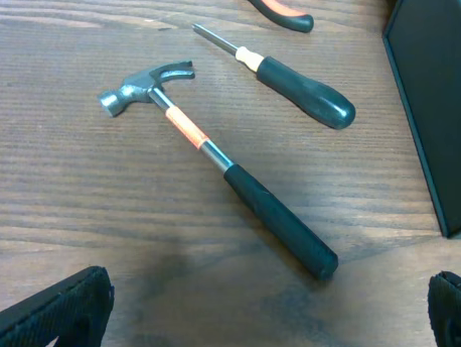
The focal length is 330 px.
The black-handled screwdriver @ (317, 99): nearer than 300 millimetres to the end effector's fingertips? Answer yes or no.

Yes.

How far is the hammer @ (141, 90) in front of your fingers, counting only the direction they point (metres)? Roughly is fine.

0.15 metres.

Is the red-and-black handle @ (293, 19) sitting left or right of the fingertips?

Right.

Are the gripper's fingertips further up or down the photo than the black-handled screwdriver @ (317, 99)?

Down.

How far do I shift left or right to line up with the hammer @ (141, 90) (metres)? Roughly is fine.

0.09 metres to the left.

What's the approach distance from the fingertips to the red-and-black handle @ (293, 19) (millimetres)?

222 millimetres.

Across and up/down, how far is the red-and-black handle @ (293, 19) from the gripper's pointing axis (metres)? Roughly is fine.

0.02 metres to the right; 0.07 metres up.

